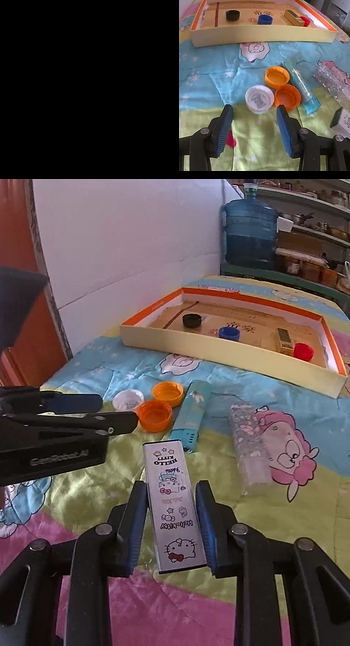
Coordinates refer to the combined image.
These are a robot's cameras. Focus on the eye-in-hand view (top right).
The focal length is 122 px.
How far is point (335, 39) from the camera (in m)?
0.265
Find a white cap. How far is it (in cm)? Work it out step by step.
Position in the image: (259, 99)
Edge pixels: (257, 84), (261, 113)
Span in pixels = √((261 - 257)² + (113 - 84)²) = 29 px
Real span ≈ 3.3 cm
Depth = focal length · real span / span in pixels = 122 · 3.3 / 29 = 13.9 cm
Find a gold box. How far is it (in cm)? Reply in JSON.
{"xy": [294, 17], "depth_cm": 25.2}
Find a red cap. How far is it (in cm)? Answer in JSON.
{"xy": [305, 20], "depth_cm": 26.8}
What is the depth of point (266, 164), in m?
0.094
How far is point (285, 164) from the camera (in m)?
0.095
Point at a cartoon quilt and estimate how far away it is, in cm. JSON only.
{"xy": [202, 79], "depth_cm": 14.6}
